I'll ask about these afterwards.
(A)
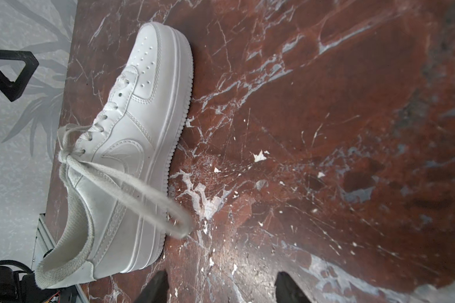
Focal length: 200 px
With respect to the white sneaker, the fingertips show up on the right side of the frame.
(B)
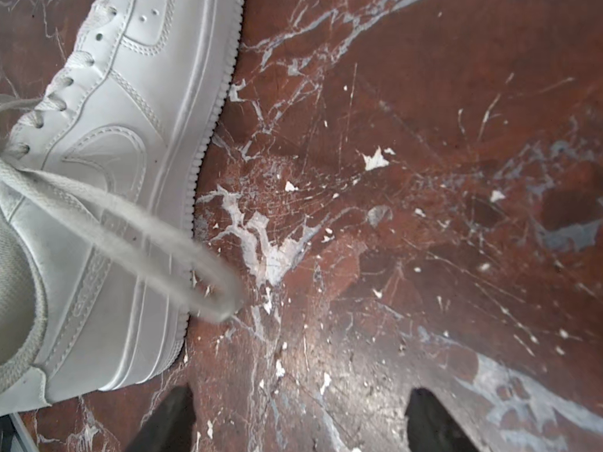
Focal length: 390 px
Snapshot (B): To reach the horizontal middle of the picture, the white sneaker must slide right.
